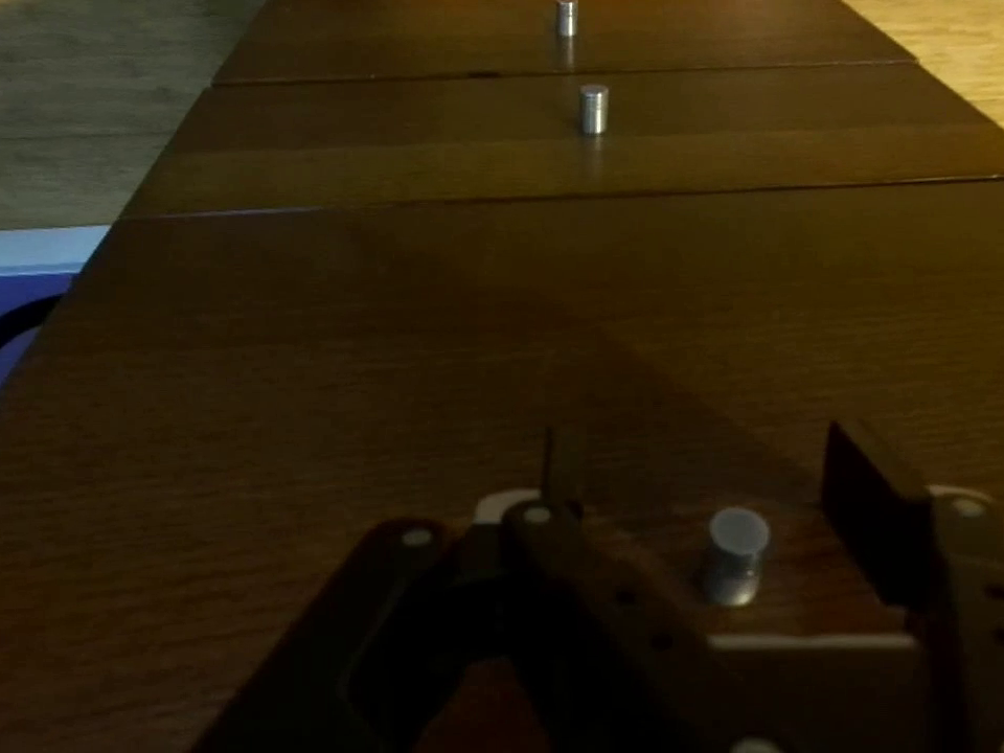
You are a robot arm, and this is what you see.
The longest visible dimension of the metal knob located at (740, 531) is 1.9 centimetres.
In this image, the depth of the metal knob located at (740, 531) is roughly 14.9 centimetres.
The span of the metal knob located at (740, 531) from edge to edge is 1.0 centimetres.
